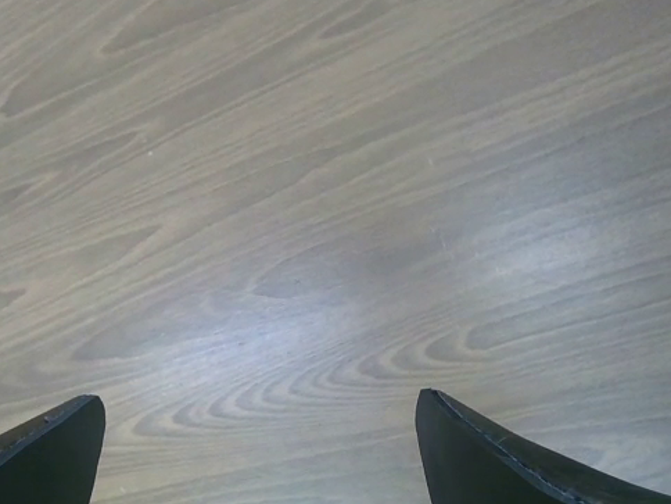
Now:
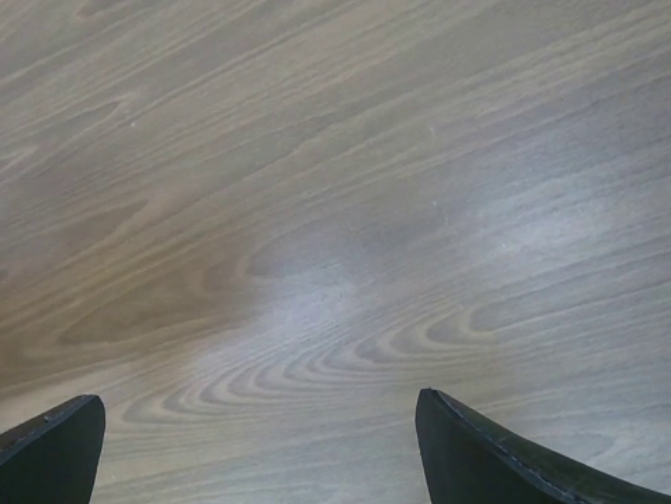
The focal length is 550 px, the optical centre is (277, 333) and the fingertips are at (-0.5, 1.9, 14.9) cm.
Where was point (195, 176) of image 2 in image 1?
[207, 202]
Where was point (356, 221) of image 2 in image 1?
[360, 245]
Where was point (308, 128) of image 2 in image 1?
[315, 159]
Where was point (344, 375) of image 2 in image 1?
[347, 391]
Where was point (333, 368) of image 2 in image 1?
[336, 384]
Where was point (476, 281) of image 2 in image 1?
[472, 302]
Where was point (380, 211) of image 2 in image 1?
[382, 236]
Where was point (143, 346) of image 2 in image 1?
[154, 362]
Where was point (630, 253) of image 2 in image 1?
[615, 277]
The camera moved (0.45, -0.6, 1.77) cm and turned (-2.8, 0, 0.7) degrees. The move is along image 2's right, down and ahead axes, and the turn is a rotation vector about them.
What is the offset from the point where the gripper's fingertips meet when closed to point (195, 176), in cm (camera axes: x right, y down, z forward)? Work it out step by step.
Same point in image 1: (207, 202)
Lens distortion: small
Corrected for the turn = (207, 202) rotated by (2.8, 0, -0.7) degrees = (204, 174)
Disparity in x = 204 − 195 = 9 px, too small to triangulate
Estimated depth ≈ 35.3 cm
Right of the camera = (x − centre x) × depth / focal length = (195 − 277) × 35.3 / 550 = -5.3 cm
Down from the camera = (y − centre y) × depth / focal length = (176 − 333) × 35.3 / 550 = -10.1 cm
From the fingertips = (right, down, depth) − fingertips = (-5.3, -10.1, 35.3) − (-0.5, 1.9, 14.9) = (-4.8, -12.0, 20.4) cm
Would closing now pinch that exact spot? no
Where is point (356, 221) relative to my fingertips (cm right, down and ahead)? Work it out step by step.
Same point in image 1: (360, 245)
Lens distortion: small
Corrected for the turn = (360, 245) rotated by (2.8, 0, -0.7) degrees = (360, 216)
Disparity in y = 216 − 221 = -5 px, too small to triangulate
Estimated depth ≈ 31.6 cm
Right of the camera = (x − centre x) × depth / focal length = (356 − 277) × 31.6 / 550 = 4.5 cm
Down from the camera = (y − centre y) × depth / focal length = (221 − 333) × 31.6 / 550 = -6.4 cm
From the fingertips = (right, down, depth) − fingertips = (4.5, -6.4, 31.6) − (-0.5, 1.9, 14.9) = (5.0, -8.3, 16.7) cm
Would closing now pinch that exact spot? no
